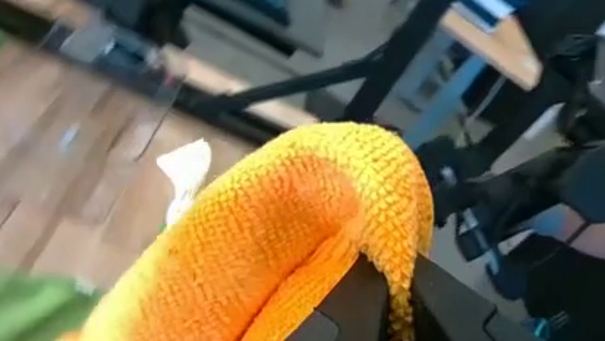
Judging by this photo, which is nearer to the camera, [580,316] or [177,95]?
[177,95]

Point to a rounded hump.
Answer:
[302, 214]

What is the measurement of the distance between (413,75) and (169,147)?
3093 millimetres

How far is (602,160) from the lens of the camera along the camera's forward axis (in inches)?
14.22

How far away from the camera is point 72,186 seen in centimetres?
59.0

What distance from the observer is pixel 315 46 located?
113.0 centimetres

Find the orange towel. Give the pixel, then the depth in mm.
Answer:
(399, 303), 88 mm

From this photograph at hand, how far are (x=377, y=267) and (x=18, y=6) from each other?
849 mm

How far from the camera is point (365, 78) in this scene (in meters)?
0.75

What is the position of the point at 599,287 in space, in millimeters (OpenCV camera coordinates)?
(1476, 581, 2197)

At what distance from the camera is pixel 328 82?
2.476 feet

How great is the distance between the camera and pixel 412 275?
89 millimetres

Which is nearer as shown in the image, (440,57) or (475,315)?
(475,315)

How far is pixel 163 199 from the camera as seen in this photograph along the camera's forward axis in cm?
64.4

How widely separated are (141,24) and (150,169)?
0.687 ft

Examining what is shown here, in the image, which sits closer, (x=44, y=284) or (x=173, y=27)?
(x=44, y=284)

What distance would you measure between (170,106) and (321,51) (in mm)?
460

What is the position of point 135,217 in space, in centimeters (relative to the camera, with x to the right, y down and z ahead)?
(-20.3, 5.8, 60.1)

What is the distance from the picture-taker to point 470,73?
2418 millimetres
